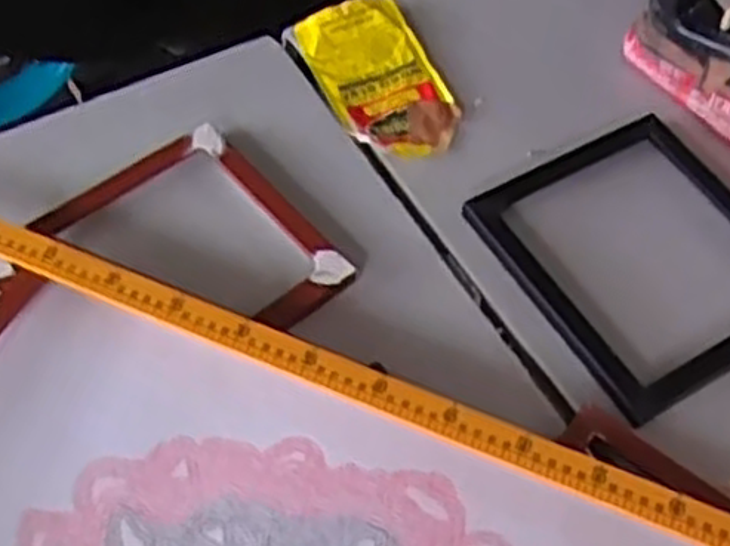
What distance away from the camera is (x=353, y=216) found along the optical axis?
798 mm

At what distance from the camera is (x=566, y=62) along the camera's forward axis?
898 mm

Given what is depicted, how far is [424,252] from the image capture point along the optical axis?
786mm

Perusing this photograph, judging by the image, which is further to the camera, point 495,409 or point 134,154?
point 134,154

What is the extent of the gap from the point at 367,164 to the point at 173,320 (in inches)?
8.46

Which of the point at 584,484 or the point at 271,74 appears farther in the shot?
the point at 271,74

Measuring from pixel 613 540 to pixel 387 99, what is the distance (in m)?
0.41

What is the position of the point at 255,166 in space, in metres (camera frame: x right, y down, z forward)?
(-0.085, -0.083, 0.807)

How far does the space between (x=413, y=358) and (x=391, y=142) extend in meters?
0.20

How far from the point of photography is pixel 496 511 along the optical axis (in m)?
0.64

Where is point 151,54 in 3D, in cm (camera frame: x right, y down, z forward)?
(-33.8, -34.8, 165.9)

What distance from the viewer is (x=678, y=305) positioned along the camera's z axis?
2.450ft

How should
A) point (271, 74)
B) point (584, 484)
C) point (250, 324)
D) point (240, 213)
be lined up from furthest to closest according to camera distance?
point (271, 74), point (240, 213), point (250, 324), point (584, 484)

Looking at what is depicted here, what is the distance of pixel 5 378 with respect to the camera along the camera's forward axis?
2.272ft

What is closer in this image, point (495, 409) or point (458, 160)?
point (495, 409)

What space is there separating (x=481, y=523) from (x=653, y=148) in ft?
1.15

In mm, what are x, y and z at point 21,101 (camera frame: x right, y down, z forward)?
(-553, -277, 1698)

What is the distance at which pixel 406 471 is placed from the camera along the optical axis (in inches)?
25.94

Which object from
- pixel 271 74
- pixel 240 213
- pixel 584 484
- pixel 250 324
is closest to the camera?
pixel 584 484

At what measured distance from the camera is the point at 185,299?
0.71 m

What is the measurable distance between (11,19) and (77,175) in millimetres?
797

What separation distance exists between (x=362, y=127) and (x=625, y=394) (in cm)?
31.0

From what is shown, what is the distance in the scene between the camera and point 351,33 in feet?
2.93
